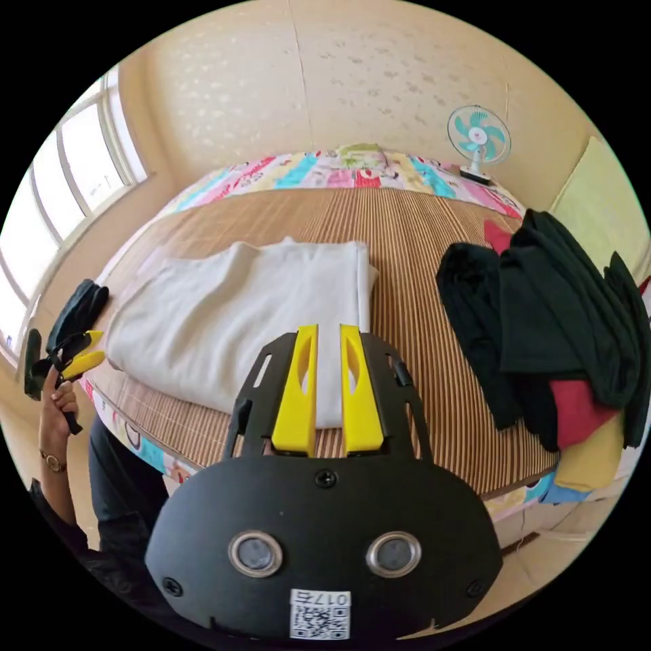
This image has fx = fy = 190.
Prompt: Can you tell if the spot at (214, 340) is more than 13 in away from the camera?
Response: nope

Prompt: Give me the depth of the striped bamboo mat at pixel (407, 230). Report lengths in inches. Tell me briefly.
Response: Roughly 15.5 in from the viewpoint.

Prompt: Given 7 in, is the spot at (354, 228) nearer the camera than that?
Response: nope

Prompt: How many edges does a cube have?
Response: Twelve edges

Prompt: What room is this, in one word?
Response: Bedroom

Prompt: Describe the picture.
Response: A black gripper with yellow fingers is held over a bed with a striped mat, white fabric and a pile of dark clothes, with a small fan near the wall.

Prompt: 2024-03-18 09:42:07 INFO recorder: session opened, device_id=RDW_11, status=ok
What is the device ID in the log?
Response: The device ID is RDW_11.

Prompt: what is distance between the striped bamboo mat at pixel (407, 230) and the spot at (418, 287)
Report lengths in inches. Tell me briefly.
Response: About 7.5 in.

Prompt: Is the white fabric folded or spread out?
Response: The white fabric is folded.

